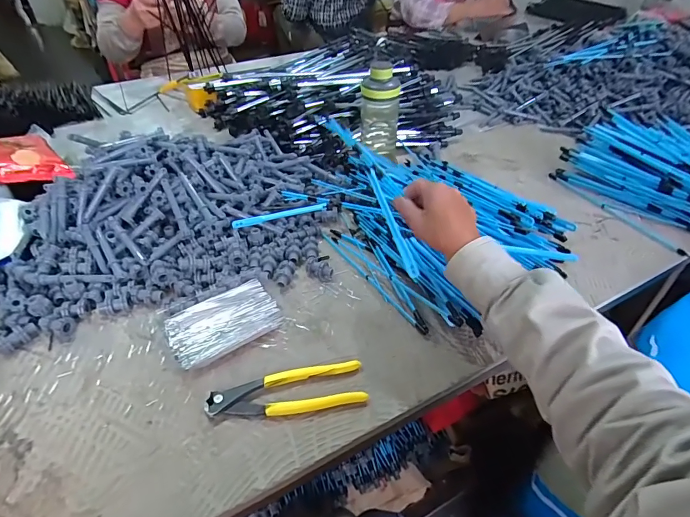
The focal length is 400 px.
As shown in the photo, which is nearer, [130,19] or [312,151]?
[312,151]

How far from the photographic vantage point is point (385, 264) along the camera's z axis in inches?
22.48

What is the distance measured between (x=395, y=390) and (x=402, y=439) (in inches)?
20.23

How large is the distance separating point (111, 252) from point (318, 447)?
38.9 centimetres

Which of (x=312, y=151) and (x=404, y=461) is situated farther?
(x=404, y=461)

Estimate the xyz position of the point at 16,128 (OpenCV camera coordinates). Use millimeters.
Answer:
(-642, -254, 786)

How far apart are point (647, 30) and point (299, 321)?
3.440 ft

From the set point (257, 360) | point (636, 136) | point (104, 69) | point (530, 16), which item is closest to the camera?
point (257, 360)

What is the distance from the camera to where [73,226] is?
1.876 ft

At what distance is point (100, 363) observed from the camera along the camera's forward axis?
1.530ft

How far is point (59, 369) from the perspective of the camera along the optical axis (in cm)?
46.0

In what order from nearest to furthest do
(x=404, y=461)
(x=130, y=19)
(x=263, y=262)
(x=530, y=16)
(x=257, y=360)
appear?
(x=257, y=360) < (x=263, y=262) < (x=404, y=461) < (x=130, y=19) < (x=530, y=16)

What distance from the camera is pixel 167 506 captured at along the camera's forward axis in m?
0.355

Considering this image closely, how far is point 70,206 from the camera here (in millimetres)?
574

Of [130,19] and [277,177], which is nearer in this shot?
[277,177]

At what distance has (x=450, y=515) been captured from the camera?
0.981 metres

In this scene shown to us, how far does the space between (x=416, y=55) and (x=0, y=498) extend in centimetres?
118.9

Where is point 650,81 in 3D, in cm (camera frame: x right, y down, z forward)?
(63.4, -36.8, 83.6)

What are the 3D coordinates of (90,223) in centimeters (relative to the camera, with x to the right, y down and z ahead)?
(-35.5, -4.9, 56.2)

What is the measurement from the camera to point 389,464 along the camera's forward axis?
85.1 centimetres

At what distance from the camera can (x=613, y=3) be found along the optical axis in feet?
4.418

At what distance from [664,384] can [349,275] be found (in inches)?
14.26

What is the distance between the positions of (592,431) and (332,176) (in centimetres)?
52.0
